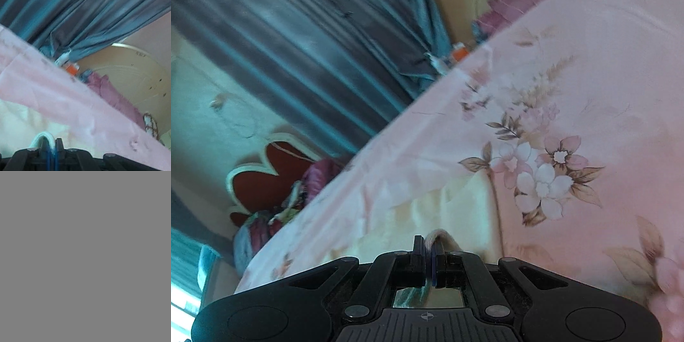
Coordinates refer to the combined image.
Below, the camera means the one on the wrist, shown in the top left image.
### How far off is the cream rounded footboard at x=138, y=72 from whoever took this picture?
1853 mm

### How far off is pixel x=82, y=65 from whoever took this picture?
1668 mm

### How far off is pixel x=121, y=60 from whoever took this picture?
1727 mm

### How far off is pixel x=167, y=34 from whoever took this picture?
1663 mm

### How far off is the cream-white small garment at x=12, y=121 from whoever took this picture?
214 mm

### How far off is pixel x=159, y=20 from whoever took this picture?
1554 mm

